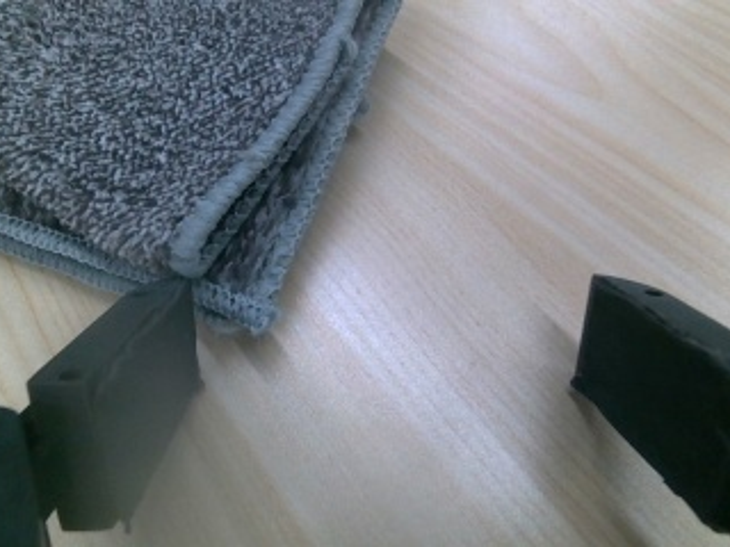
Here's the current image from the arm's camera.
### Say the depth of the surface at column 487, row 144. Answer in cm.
13 cm

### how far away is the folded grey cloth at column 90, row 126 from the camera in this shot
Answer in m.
0.10 m

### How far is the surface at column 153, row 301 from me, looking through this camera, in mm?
76 mm

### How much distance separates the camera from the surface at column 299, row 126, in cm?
11 cm

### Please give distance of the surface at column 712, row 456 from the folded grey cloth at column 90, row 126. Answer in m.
0.12 m

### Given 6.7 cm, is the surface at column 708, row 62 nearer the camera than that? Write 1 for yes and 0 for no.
0

